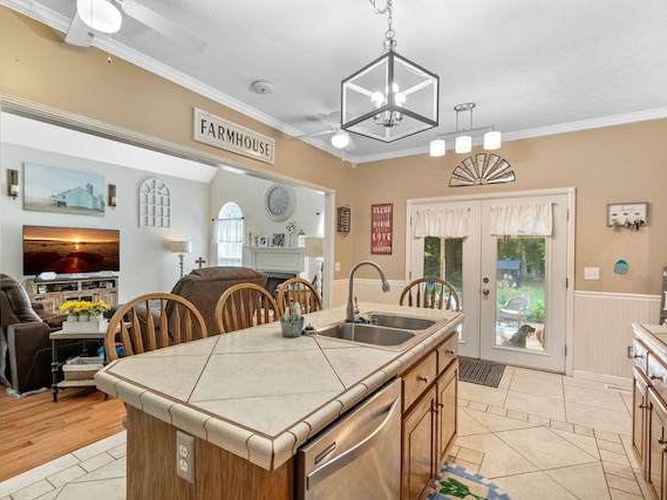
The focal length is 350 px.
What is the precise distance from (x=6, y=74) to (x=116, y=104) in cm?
56

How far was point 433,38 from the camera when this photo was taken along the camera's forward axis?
2255mm

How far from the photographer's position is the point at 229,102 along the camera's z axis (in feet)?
10.5

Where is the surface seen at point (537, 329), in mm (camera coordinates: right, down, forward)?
(2269, 885, 3889)

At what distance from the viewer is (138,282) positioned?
24.3 feet

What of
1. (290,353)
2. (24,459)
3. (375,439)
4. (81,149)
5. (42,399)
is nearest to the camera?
(375,439)

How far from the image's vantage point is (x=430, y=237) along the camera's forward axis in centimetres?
452

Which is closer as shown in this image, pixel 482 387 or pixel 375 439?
pixel 375 439

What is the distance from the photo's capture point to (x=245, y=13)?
2072mm

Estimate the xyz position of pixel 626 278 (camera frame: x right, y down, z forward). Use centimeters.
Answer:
(288, 28, 342)

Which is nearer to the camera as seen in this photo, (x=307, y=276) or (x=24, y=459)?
(x=24, y=459)

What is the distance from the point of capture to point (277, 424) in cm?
88

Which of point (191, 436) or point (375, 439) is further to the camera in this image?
point (375, 439)

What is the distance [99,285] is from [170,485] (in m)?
6.74

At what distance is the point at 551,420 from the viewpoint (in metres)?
2.75

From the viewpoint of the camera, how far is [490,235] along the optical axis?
411 centimetres

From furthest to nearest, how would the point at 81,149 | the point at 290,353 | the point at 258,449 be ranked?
the point at 81,149 > the point at 290,353 > the point at 258,449

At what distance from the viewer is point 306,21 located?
2.12 m

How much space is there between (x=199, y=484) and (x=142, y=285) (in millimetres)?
7450

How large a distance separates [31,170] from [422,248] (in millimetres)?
6387

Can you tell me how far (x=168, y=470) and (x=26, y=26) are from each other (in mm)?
2483

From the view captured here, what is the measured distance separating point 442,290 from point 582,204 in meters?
2.00

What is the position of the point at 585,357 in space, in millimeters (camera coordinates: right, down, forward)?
(2617, 1118, 3622)
